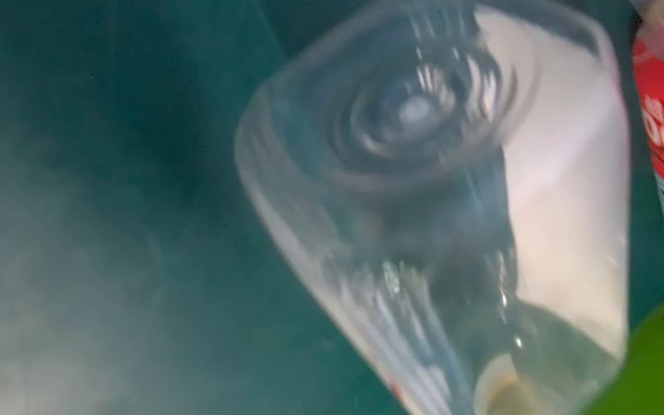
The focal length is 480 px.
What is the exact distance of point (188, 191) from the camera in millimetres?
126

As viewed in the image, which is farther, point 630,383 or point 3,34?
point 630,383

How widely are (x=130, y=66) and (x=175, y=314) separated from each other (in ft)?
0.19

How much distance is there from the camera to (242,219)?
0.439 ft

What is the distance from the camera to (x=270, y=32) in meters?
0.12

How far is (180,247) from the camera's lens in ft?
0.43

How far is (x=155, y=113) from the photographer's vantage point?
0.382 feet

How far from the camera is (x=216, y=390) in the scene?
151 mm

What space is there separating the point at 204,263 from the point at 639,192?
0.19 metres

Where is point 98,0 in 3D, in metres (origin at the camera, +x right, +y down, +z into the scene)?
(-0.042, -0.036, 0.105)

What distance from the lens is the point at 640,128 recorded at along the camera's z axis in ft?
0.60

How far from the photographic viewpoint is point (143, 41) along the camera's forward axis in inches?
4.35

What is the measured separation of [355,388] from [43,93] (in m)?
0.12

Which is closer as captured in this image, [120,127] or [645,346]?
[120,127]

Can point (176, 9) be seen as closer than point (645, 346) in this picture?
Yes

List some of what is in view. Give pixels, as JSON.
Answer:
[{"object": "clear square-based plastic bottle", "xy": [433, 215]}]

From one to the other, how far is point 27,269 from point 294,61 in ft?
0.23

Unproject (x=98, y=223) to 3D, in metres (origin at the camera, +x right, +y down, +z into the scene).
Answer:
(-0.049, 0.004, 0.121)
